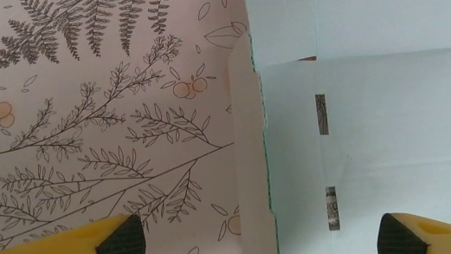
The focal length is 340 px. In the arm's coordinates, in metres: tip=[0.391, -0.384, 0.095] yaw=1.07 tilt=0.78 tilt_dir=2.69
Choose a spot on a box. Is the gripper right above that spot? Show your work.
Box: pixel (408, 115)
Going straight down, the gripper lands at: (268, 225)
Error right in the image ≈ 0.074 m
Error up in the image ≈ 0.053 m
Image right, in the arm's axes = (cos(yaw), sin(yaw)) = (cos(1.07), sin(1.07)) = (0.480, 0.877)
Image up, in the arm's axes = (-sin(yaw), cos(yaw)) = (-0.877, 0.480)
Move = error right · image right + error up · image up = 0.074 · (0.480, 0.877) + 0.053 · (-0.877, 0.480) = (-0.011, 0.090) m
Goal = tip + move = (0.391, -0.384) + (-0.011, 0.090) = (0.380, -0.294) m
Distance to move = √((-0.011)² + 0.090²) = 0.091 m
Lined up (within 0.02 m)? 0.091 ≥ 0.02, so no
